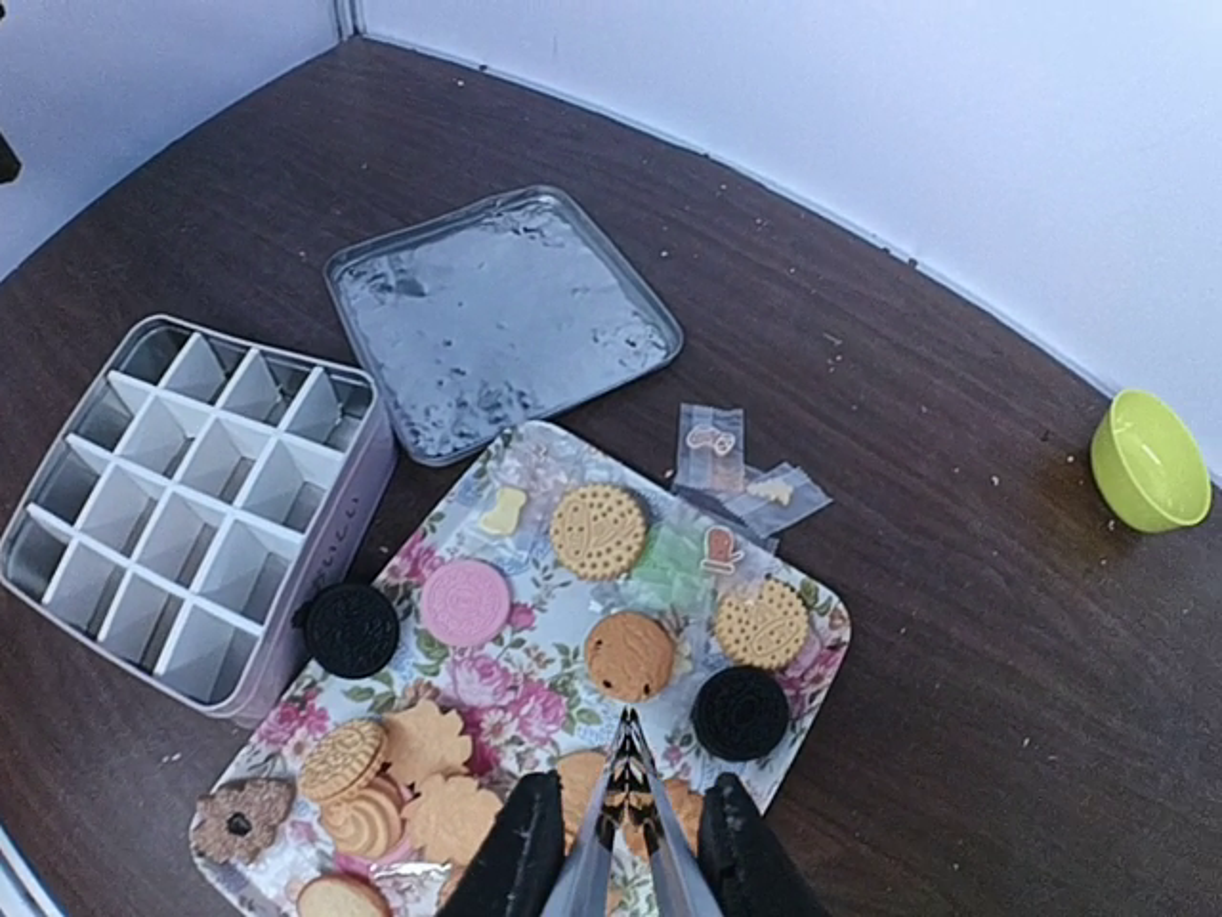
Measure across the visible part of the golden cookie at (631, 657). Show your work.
True size ≈ 4.4 cm
Edge pixels: (585, 657), (678, 657)
Apparent size = 678 − 585 = 93 px
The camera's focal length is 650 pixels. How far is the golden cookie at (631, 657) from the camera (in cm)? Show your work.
Distance from the camera = focal length × true size / apparent size = 650 × 4.4 / 93 = 30.8 cm
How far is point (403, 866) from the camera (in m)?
0.237
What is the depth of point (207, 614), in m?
0.254
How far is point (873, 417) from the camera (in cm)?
39.7
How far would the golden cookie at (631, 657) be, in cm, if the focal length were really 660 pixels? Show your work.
Distance from the camera = focal length × true size / apparent size = 660 × 4.4 / 93 = 31.2 cm
